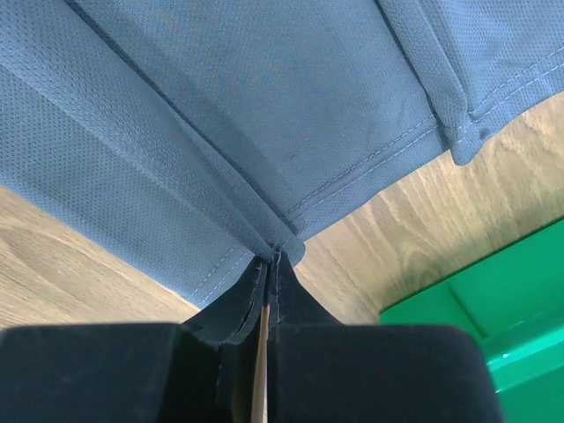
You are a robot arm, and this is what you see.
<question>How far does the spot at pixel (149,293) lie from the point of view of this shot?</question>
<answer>7.3 in</answer>
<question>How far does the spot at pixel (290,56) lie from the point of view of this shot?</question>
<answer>5.2 in</answer>
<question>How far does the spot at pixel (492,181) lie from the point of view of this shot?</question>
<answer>7.2 in</answer>
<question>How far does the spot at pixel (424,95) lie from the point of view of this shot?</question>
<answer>5.9 in</answer>
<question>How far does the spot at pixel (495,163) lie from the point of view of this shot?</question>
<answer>6.9 in</answer>
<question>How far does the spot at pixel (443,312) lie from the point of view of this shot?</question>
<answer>8.0 in</answer>
